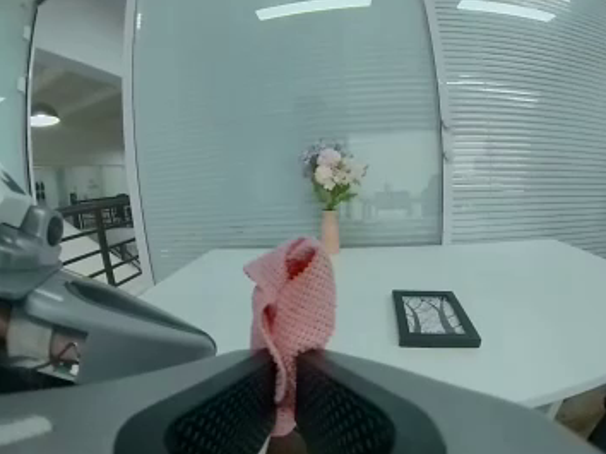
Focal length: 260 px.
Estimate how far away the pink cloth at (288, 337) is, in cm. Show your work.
Physical size: about 3.5 cm
Endpoints: (251, 341), (333, 333)
Size in pixels = sqrt((333 - 251)^2 + (341 - 333)^2) = 82 px
Distance from the camera = focal length * physical size / size in pixels = 260 * 3.5 / 82 = 11.1 cm
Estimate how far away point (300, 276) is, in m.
0.11
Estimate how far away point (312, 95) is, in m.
0.75
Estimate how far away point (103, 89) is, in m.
2.38
